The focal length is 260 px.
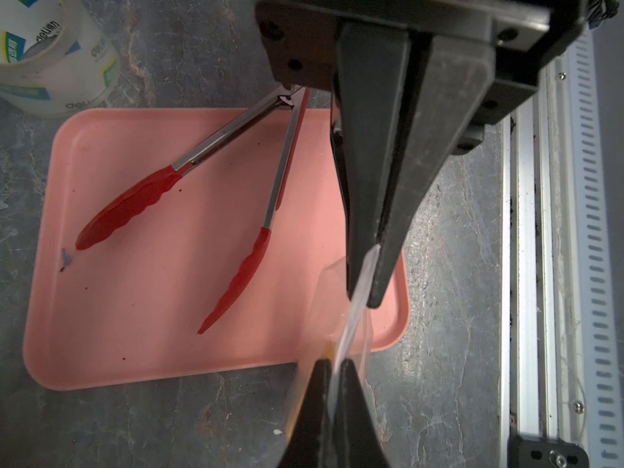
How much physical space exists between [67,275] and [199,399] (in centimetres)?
14.7

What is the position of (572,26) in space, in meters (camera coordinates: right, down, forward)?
(0.079, -0.059, 0.071)

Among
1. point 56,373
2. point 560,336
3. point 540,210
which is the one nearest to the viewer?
point 56,373

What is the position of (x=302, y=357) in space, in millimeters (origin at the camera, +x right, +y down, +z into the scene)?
(-7, 99, 228)

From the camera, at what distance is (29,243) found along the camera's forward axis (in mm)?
243

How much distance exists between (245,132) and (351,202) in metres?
0.21

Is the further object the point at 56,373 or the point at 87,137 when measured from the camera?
the point at 87,137

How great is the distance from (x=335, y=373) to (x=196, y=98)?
0.28 metres

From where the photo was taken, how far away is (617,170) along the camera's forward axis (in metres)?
0.28

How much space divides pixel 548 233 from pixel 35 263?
0.48 metres

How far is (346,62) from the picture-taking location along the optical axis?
0.237ft

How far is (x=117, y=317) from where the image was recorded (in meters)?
0.23

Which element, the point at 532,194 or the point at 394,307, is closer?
the point at 394,307

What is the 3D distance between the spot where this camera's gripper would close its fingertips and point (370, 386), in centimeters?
16.3

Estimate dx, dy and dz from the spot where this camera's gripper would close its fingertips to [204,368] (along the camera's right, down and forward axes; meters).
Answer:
(-0.093, 0.053, 0.125)

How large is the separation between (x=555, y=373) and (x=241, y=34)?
46.2 centimetres

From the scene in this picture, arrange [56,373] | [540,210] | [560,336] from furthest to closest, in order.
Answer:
[540,210] → [560,336] → [56,373]

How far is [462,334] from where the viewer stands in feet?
0.80

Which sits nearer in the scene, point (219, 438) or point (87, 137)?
point (219, 438)

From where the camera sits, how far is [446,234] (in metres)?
0.26

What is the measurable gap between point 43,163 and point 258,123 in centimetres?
19.4

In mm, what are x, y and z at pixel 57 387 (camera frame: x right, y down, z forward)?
(-186, 106, 212)

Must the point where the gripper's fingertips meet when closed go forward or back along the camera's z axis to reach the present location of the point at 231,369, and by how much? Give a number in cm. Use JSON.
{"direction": "forward", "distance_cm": 13.4}

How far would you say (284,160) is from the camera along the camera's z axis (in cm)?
23.6

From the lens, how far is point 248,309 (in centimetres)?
23.7

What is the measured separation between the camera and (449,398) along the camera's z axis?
0.23m

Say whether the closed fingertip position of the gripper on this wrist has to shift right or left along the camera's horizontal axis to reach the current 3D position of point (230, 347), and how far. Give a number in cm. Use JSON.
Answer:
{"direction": "left", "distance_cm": 7.6}
